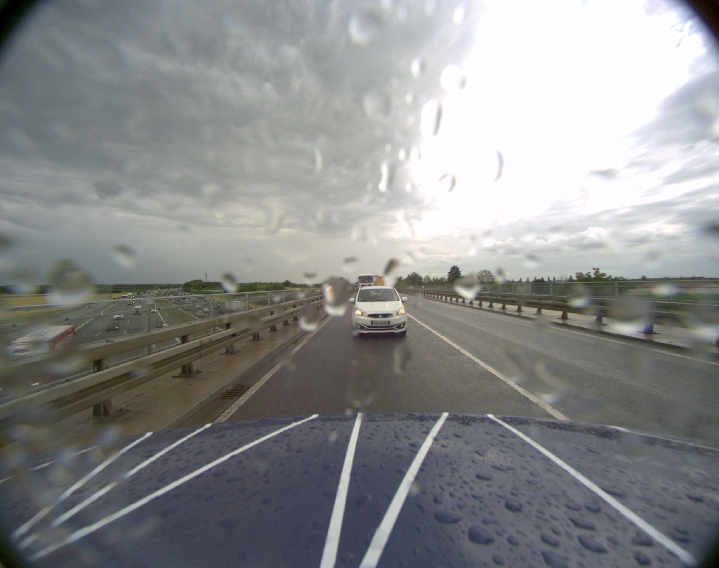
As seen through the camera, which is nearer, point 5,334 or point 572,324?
point 5,334

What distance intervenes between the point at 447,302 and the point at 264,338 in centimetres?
1530

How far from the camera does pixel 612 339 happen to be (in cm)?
648

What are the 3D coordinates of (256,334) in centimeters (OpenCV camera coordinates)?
(-258, 117, 625)

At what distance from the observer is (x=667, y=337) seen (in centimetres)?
635

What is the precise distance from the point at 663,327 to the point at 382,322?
655cm

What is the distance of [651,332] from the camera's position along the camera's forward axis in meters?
6.98

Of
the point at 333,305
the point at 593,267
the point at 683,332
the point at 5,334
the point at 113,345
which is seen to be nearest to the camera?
the point at 5,334

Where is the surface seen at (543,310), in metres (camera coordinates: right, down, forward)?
(7.06, 0.92, 9.76)

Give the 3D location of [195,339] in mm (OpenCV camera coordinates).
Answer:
(-2826, 905, 4307)

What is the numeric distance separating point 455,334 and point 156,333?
24.9ft

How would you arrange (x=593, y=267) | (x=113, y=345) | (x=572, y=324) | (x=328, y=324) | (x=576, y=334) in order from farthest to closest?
(x=593, y=267), (x=328, y=324), (x=572, y=324), (x=576, y=334), (x=113, y=345)

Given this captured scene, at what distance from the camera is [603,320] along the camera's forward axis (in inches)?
287

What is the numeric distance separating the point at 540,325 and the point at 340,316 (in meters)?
8.81

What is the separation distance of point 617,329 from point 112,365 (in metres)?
11.3

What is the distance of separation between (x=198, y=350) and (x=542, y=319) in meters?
11.4

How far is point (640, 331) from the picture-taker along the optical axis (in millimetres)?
7039

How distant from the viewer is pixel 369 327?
24.7ft

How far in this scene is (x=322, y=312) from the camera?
592 inches

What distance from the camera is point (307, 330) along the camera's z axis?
931cm

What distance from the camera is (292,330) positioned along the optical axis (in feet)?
29.6

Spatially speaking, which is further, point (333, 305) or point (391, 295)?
point (333, 305)

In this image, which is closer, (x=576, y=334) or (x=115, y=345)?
(x=115, y=345)
